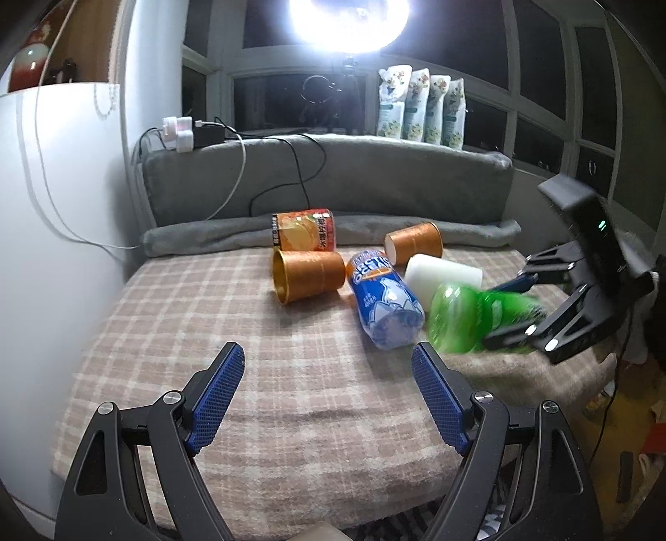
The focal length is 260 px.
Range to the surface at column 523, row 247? 57.4 cm
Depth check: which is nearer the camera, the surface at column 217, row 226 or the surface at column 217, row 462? the surface at column 217, row 462
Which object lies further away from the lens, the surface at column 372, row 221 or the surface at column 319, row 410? the surface at column 372, row 221
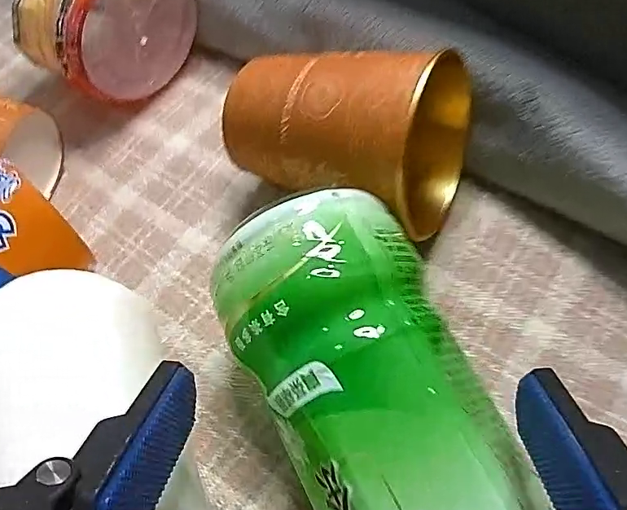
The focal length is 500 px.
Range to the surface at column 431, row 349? 12.3 cm
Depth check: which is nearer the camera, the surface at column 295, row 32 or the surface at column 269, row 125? the surface at column 269, row 125
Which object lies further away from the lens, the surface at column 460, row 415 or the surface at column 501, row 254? the surface at column 501, row 254
